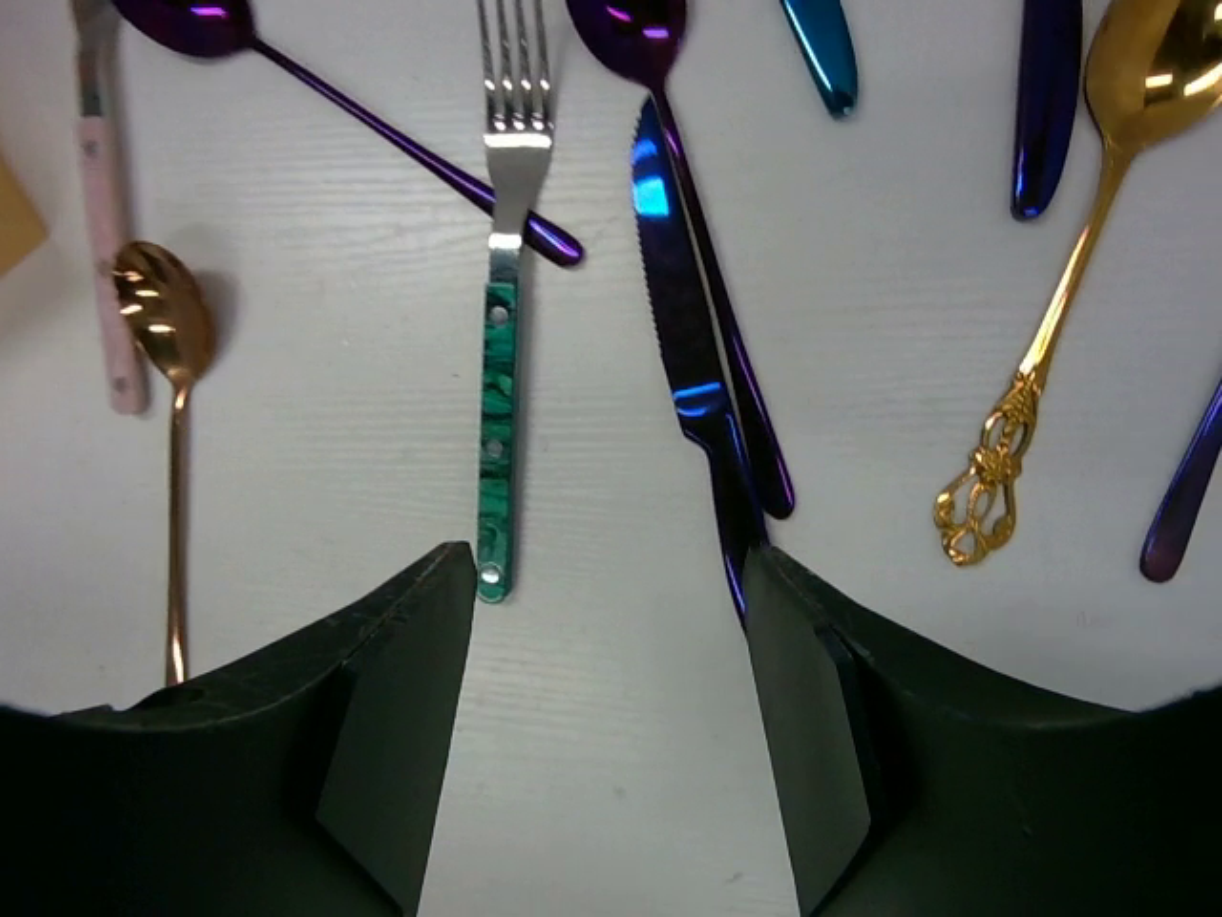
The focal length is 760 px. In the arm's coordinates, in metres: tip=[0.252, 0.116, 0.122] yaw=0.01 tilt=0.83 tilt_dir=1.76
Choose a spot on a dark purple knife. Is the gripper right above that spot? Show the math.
Dark purple knife: pixel (1051, 58)
Going straight down, the gripper lands at: (674, 500)
Offset right in the image ≈ 0.117 m
Offset up in the image ≈ 0.139 m
Image right, in the arm's axes = (cos(yaw), sin(yaw)) = (cos(0.01), sin(0.01)) = (1.000, 0.010)
Image up, in the arm's axes = (-sin(yaw), cos(yaw)) = (-0.010, 1.000)
Move = offset right · image right + offset up · image up = 0.117 · (1.000, 0.010) + 0.139 · (-0.010, 1.000) = (0.116, 0.140) m
New position = tip + move = (0.252, 0.116) + (0.116, 0.140) = (0.368, 0.256) m
Distance to move = √(0.116² + 0.140²) = 0.182 m
Lined up (within 0.02 m)? 0.182 ≥ 0.02, so no
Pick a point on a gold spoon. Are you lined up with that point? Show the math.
Gold spoon: pixel (1156, 52)
Going straight down, the gripper lands at: (674, 500)
Offset right in the image ≈ 0.139 m
Offset up in the image ≈ 0.132 m
Image right, in the arm's axes = (cos(yaw), sin(yaw)) = (cos(0.01), sin(0.01)) = (1.000, 0.010)
Image up, in the arm's axes = (-sin(yaw), cos(yaw)) = (-0.010, 1.000)
Move = offset right · image right + offset up · image up = 0.139 · (1.000, 0.010) + 0.132 · (-0.010, 1.000) = (0.138, 0.133) m
New position = tip + move = (0.252, 0.116) + (0.138, 0.133) = (0.390, 0.249) m
Distance to move = √(0.138² + 0.133²) = 0.192 m
Lined up (within 0.02 m)? 0.192 ≥ 0.02, so no
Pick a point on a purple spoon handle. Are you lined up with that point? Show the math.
Purple spoon handle: pixel (548, 239)
Going straight down, the gripper lands at: (674, 500)
Offset right in the image ≈ -0.043 m
Offset up in the image ≈ 0.091 m
Image right, in the arm's axes = (cos(yaw), sin(yaw)) = (cos(0.01), sin(0.01)) = (1.000, 0.010)
Image up, in the arm's axes = (-sin(yaw), cos(yaw)) = (-0.010, 1.000)
Move = offset right · image right + offset up · image up = -0.043 · (1.000, 0.010) + 0.091 · (-0.010, 1.000) = (-0.044, 0.091) m
New position = tip + move = (0.252, 0.116) + (-0.044, 0.091) = (0.208, 0.207) m
Distance to move = √((-0.044)² + 0.091²) = 0.101 m
Lined up (within 0.02 m)? 0.101 ≥ 0.02, so no
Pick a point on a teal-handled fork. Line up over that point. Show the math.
Teal-handled fork: pixel (520, 128)
Going straight down, the gripper lands at: (674, 500)
Offset right in the image ≈ -0.053 m
Offset up in the image ≈ 0.131 m
Image right, in the arm's axes = (cos(yaw), sin(yaw)) = (cos(0.01), sin(0.01)) = (1.000, 0.010)
Image up, in the arm's axes = (-sin(yaw), cos(yaw)) = (-0.010, 1.000)
Move = offset right · image right + offset up · image up = -0.053 · (1.000, 0.010) + 0.131 · (-0.010, 1.000) = (-0.054, 0.130) m
New position = tip + move = (0.252, 0.116) + (-0.054, 0.130) = (0.198, 0.246) m
Distance to move = √((-0.054)² + 0.130²) = 0.141 m
Lined up before moving (within 0.02 m)? 0.141 ≥ 0.02, so no
